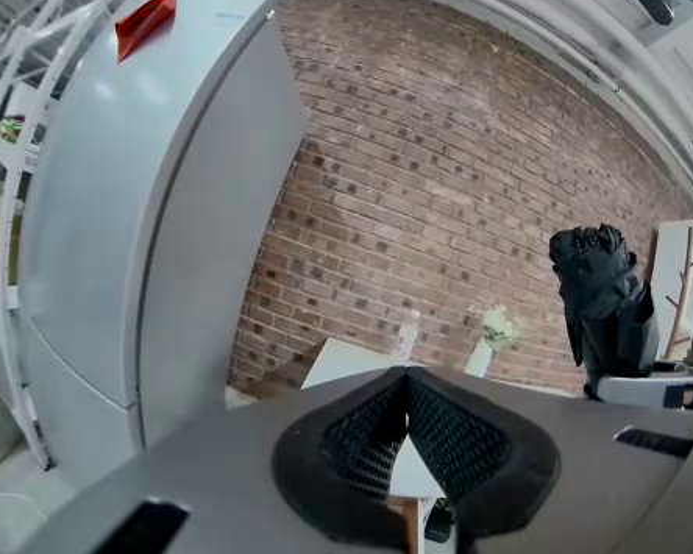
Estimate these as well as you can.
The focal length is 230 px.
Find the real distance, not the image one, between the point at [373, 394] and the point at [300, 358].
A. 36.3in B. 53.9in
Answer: A.
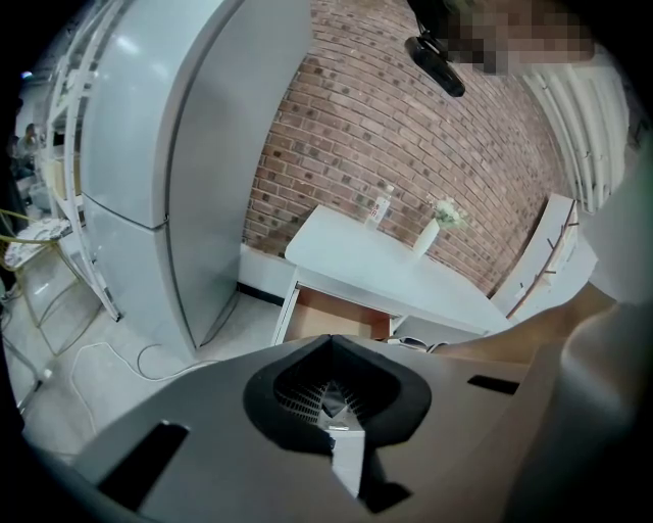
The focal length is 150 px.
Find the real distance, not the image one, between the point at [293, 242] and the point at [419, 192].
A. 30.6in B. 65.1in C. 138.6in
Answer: A.
